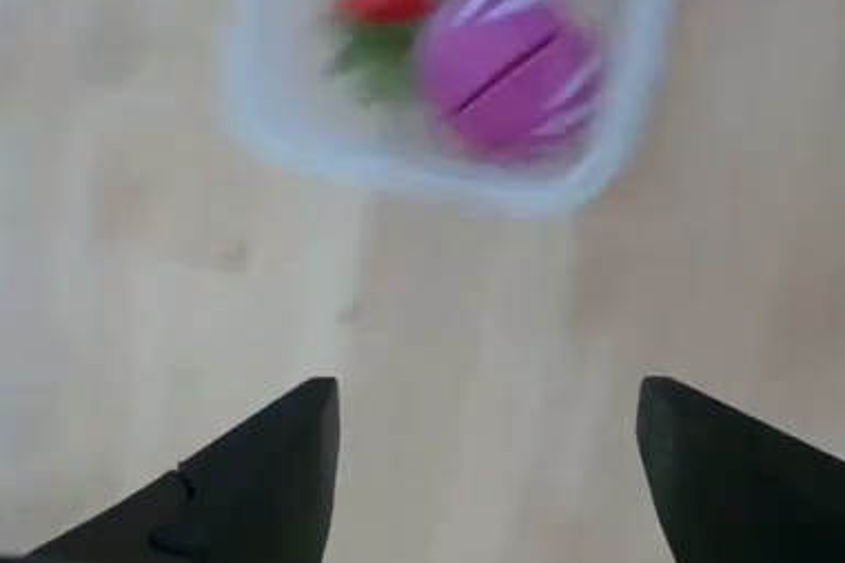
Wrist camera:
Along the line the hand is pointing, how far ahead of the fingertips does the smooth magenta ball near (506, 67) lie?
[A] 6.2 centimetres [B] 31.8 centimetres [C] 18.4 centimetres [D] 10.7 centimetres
[D]
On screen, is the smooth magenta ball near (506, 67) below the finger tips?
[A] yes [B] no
[B]
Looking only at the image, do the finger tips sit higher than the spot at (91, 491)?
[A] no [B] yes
[B]
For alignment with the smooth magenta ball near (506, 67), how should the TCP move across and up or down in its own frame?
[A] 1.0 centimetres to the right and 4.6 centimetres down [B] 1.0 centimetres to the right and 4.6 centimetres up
[B]
